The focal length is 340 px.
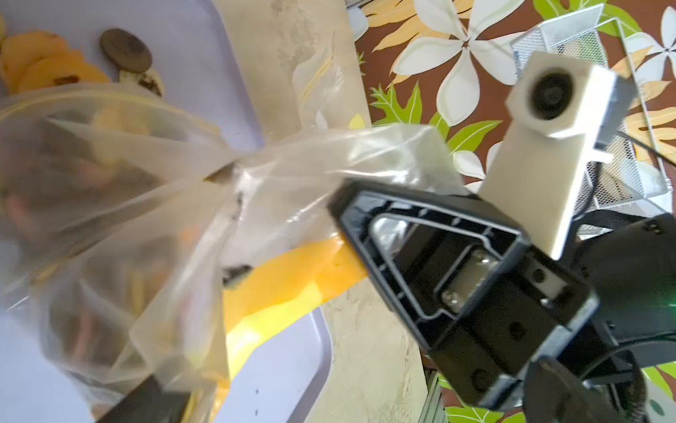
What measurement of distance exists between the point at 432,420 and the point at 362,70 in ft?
2.099

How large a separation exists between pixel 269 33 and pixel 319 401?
388mm

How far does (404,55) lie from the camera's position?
63.5cm

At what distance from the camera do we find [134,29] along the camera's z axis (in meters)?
0.250

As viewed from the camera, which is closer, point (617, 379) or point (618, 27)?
point (617, 379)

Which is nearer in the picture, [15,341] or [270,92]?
[15,341]

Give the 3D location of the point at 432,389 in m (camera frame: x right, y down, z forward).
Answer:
(0.187, 0.322, 0.688)

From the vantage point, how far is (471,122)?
597mm

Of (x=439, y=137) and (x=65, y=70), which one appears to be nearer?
(x=439, y=137)

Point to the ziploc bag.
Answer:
(95, 208)

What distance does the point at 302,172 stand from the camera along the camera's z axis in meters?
0.117

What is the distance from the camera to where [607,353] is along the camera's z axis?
0.190m

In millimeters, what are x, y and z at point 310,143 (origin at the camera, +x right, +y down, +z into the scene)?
(-9, -22, 117)

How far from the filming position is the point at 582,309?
0.135 metres

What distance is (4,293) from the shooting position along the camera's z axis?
17.8 cm

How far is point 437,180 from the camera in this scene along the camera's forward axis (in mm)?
135

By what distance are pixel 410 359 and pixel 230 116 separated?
499 millimetres

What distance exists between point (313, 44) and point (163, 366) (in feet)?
1.522
